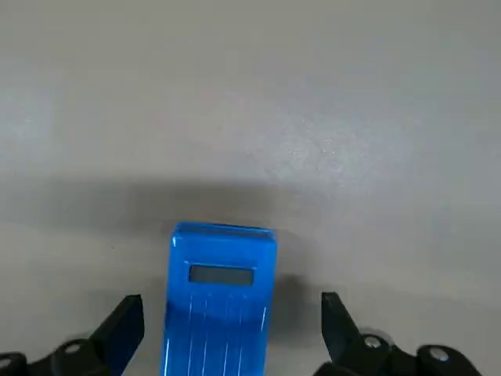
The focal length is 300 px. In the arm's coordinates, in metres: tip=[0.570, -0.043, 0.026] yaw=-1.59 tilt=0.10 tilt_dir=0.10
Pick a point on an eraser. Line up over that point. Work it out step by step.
Eraser: at (222, 294)
Where the gripper would land: (234, 295)
Offset right in the image ≈ -0.005 m
Offset up in the image ≈ 0.005 m
Image right, in the arm's axes = (cos(yaw), sin(yaw)) = (cos(-1.59), sin(-1.59)) = (-0.019, -1.000)
Image up, in the arm's axes = (-sin(yaw), cos(yaw)) = (1.000, -0.019)
Move = offset right × image right + offset up × image up = -0.005 × (-0.019, -1.000) + 0.005 × (1.000, -0.019) = (0.005, 0.005) m
New position = tip + move = (0.570, -0.043) + (0.005, 0.005) = (0.575, -0.038) m
Length of the move = √(0.005² + 0.005²) = 0.007 m
Already lined up (within 0.02 m)? 0.007 < 0.02, so yes
